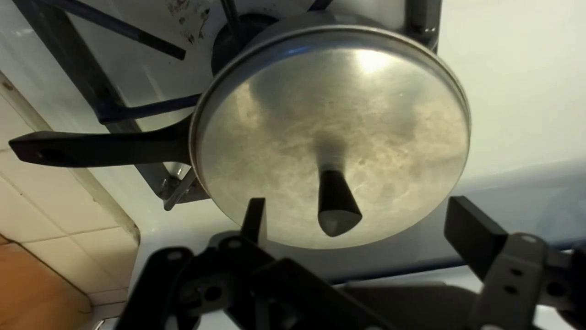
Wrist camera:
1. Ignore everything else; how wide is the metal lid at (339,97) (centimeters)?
15.0 centimeters
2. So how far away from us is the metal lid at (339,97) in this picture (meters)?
0.161 meters
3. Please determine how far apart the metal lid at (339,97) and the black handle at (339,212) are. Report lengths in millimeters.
56 millimeters
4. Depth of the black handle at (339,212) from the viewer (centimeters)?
16.5 centimeters
